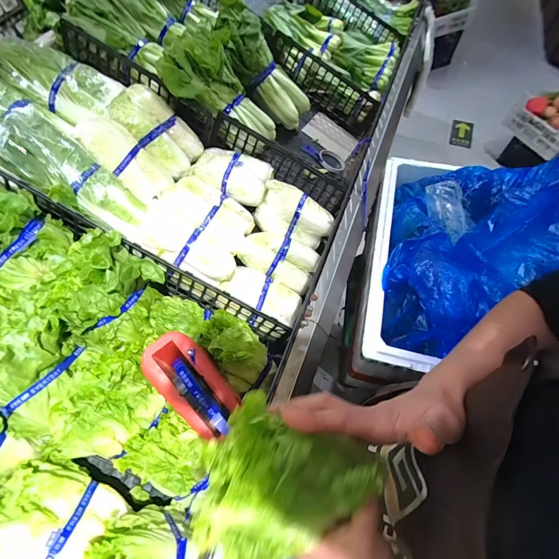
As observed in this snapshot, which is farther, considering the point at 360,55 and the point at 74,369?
the point at 360,55

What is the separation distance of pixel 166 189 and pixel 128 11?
446 millimetres

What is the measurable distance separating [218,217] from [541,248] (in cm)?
68.6

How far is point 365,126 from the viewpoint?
0.969 metres

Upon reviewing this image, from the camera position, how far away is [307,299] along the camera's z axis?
1.870ft

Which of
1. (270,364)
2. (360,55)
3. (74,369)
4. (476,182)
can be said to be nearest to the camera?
(74,369)

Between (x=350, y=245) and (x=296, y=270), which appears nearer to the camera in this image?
(x=296, y=270)

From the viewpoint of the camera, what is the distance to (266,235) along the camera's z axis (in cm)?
67.4

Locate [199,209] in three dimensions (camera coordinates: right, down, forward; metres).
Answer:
(-0.164, -0.143, 0.638)

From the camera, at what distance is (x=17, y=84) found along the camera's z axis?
573 mm

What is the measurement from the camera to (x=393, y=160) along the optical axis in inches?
35.00

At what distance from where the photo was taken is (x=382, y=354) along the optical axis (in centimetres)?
62.3

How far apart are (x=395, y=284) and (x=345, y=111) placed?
23.49 inches

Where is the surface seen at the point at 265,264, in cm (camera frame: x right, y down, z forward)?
(-3.0, -3.1, 64.9)

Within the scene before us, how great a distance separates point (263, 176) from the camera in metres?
0.721

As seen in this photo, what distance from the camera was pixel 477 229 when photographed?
0.751 metres

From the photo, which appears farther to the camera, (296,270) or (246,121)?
(246,121)

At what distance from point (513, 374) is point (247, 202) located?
59.2 cm

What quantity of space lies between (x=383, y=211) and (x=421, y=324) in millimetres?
289

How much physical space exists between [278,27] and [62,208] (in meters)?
0.819

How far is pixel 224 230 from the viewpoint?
64.7 centimetres

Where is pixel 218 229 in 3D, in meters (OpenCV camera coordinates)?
(-0.124, -0.102, 0.632)

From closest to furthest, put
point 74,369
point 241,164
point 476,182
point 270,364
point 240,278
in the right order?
1. point 74,369
2. point 270,364
3. point 240,278
4. point 241,164
5. point 476,182
